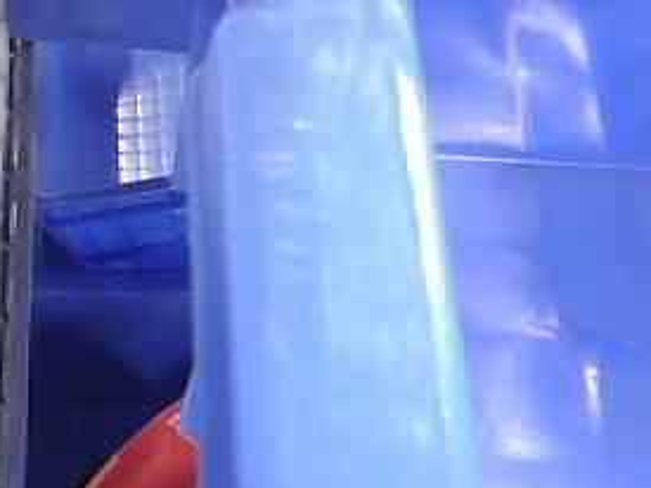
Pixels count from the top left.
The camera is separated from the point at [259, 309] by 10 cm.
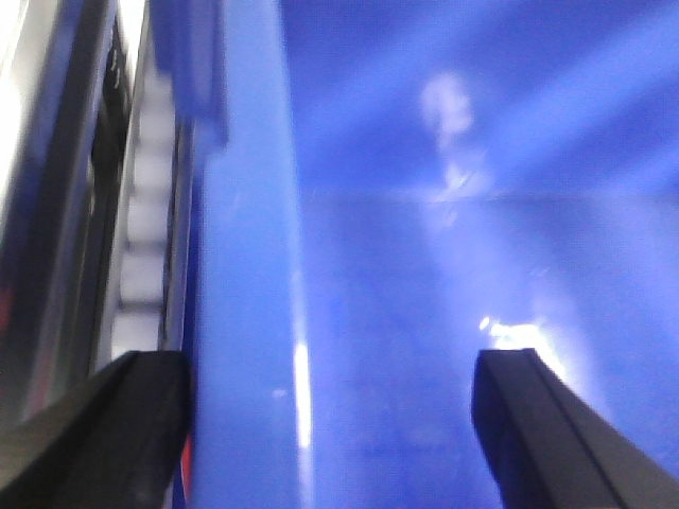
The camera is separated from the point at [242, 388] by 10 cm.
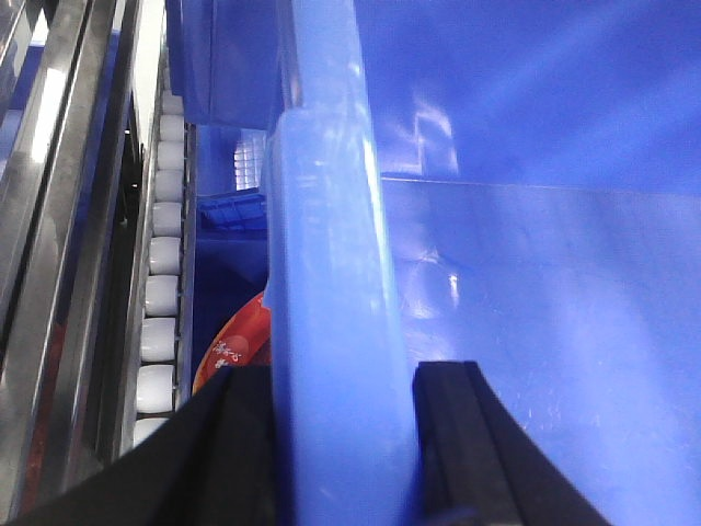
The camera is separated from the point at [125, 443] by 35 cm.
